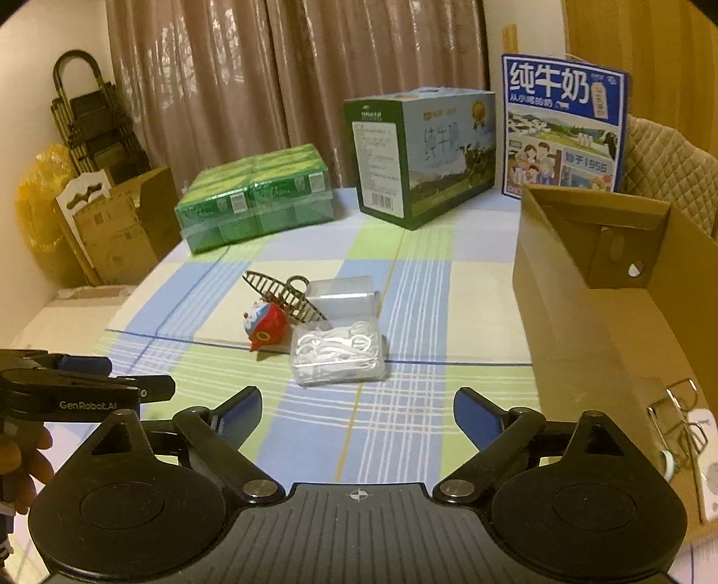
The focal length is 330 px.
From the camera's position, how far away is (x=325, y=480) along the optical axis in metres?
0.226

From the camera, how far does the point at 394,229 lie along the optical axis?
505mm

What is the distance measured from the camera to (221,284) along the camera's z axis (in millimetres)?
450

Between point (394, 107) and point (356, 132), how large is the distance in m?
0.096

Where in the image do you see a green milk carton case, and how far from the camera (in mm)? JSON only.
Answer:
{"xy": [422, 157], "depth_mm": 441}

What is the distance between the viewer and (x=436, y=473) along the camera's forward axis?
22.0 centimetres

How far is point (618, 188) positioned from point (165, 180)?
1.319 meters

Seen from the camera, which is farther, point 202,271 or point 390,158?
point 202,271

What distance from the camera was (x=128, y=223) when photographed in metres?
0.932

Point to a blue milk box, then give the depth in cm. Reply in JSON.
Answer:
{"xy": [560, 130], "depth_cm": 41.3}

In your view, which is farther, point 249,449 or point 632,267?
point 632,267

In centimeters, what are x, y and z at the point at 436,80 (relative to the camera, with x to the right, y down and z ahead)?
(30.6, -92.0, 108.9)

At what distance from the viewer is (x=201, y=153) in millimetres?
1431

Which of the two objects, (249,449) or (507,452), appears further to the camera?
(249,449)

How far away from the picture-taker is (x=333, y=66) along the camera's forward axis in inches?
44.24

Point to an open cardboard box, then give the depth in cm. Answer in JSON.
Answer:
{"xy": [597, 287], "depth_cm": 33.9}

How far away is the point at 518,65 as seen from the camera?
0.395m

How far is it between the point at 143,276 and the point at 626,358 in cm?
136.7

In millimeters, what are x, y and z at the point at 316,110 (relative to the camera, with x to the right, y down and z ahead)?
(-186, -851, 1241)

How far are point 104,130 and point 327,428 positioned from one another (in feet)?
6.392
